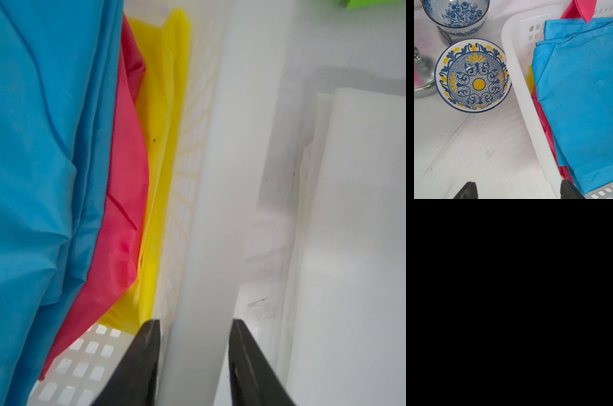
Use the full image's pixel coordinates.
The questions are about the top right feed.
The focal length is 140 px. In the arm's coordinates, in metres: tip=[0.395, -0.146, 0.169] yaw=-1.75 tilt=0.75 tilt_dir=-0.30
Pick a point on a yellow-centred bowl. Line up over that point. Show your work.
Yellow-centred bowl: pixel (473, 76)
Going straight down, the gripper lands at: (503, 163)
Error right in the image ≈ -0.058 m
Error up in the image ≈ 0.149 m
Image right, in the arm's axes = (cos(yaw), sin(yaw)) = (cos(-1.75), sin(-1.75)) = (-0.178, -0.984)
Image up, in the arm's axes = (-sin(yaw), cos(yaw)) = (0.984, -0.178)
Move = error right × image right + error up × image up = -0.058 × (-0.178, -0.984) + 0.149 × (0.984, -0.178) = (0.157, 0.031) m
Target = tip + move = (0.395, -0.146) + (0.157, 0.031) = (0.552, -0.115) m
Distance to move = √(0.157² + 0.031²) = 0.160 m
Lined up already (within 0.02 m)? 0.160 ≥ 0.02, so no
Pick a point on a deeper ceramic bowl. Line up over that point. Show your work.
Deeper ceramic bowl: pixel (456, 8)
Going straight down, the gripper lands at: (503, 163)
Error right in the image ≈ -0.102 m
Error up in the image ≈ 0.288 m
Image right, in the arm's axes = (cos(yaw), sin(yaw)) = (cos(-1.75), sin(-1.75)) = (-0.178, -0.984)
Image up, in the arm's axes = (-sin(yaw), cos(yaw)) = (0.984, -0.178)
Move = error right × image right + error up × image up = -0.102 × (-0.178, -0.984) + 0.288 × (0.984, -0.178) = (0.302, 0.049) m
Target = tip + move = (0.395, -0.146) + (0.302, 0.049) = (0.697, -0.097) m
Distance to move = √(0.302² + 0.049²) = 0.306 m
Lined up already (within 0.02 m)? 0.306 ≥ 0.02, so no
